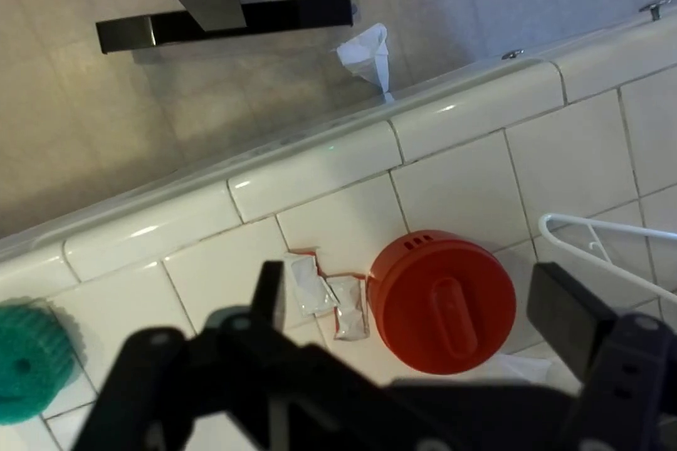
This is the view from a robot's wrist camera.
- the round red lidded container at (x=445, y=307) aperture needed (cm): 11.8
- distance from camera to the green scrubber at (x=4, y=366) (cm): 38.2
- the round red lidded container at (x=445, y=307) camera distance (cm): 37.7
